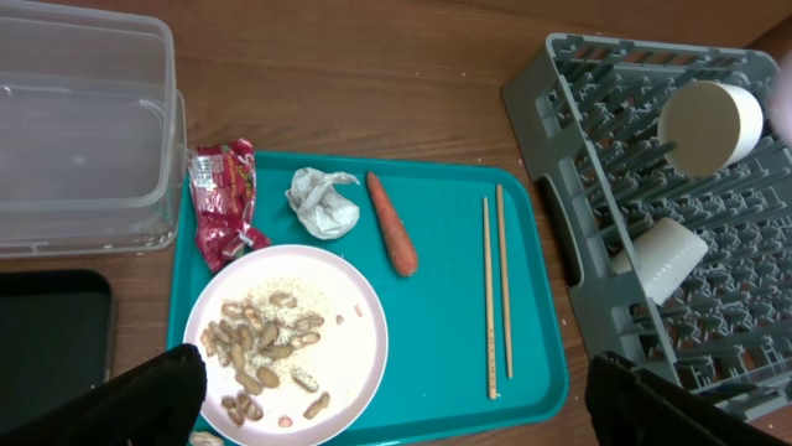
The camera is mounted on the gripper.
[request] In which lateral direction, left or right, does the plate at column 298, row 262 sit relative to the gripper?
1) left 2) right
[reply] 1
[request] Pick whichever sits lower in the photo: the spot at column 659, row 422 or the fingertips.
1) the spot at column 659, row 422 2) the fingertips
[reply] 1
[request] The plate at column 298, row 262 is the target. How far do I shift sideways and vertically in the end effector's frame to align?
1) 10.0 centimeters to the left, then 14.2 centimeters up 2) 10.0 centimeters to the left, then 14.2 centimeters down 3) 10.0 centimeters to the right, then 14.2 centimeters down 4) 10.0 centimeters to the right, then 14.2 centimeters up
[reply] 2
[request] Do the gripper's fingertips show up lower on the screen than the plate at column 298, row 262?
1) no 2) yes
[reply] 2
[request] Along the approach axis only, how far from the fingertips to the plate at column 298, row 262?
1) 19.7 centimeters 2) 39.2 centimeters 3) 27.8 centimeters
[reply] 3
